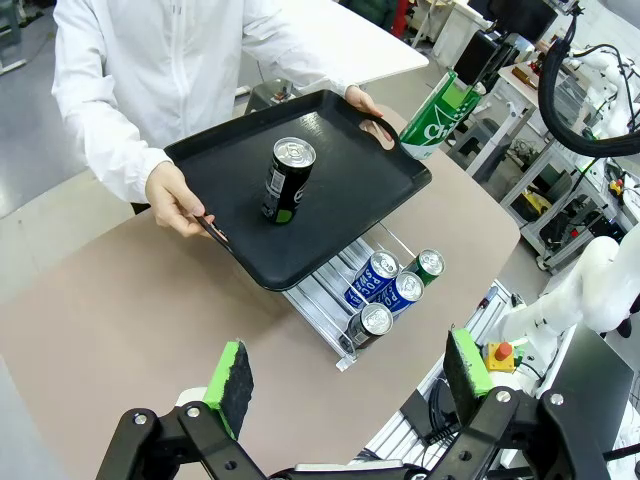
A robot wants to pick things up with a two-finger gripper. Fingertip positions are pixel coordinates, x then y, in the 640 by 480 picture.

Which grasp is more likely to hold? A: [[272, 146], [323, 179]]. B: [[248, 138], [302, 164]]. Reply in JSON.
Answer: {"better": "A", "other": "finger_hits_object"}

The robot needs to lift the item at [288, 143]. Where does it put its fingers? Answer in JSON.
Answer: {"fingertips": [[263, 161], [316, 176]]}

